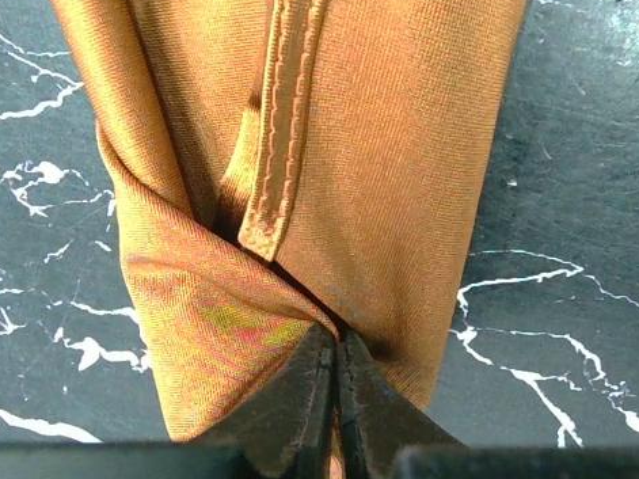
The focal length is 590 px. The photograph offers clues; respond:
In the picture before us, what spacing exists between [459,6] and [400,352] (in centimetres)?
7.8

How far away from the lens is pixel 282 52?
128mm

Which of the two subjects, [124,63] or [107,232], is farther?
[107,232]

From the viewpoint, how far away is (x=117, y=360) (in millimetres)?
181

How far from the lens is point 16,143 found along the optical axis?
161 mm

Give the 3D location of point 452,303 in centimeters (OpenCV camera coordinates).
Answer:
(3.3, 1.6, 14.2)

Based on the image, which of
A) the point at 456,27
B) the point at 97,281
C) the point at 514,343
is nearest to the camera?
the point at 456,27

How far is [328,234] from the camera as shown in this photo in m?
0.138

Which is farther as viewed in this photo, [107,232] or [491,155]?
[107,232]

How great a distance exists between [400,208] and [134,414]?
0.375 ft

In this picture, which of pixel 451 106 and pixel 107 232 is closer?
pixel 451 106

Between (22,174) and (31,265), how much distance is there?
0.092 ft

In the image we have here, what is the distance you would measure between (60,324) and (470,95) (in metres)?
0.138

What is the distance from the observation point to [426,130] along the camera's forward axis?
0.415 feet

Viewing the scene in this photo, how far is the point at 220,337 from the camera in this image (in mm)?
144

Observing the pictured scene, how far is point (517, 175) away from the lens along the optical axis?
13.1 centimetres

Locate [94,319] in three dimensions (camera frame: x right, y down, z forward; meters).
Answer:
(-0.067, 0.024, 0.177)

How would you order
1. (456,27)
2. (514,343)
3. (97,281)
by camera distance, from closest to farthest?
(456,27) < (514,343) < (97,281)

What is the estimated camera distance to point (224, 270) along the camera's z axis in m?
0.140

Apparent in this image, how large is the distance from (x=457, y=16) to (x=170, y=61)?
65 mm

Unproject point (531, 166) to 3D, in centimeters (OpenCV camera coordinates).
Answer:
(4.7, -1.6, 13.0)

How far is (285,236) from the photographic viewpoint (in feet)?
0.459

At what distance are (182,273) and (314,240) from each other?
3.3 centimetres
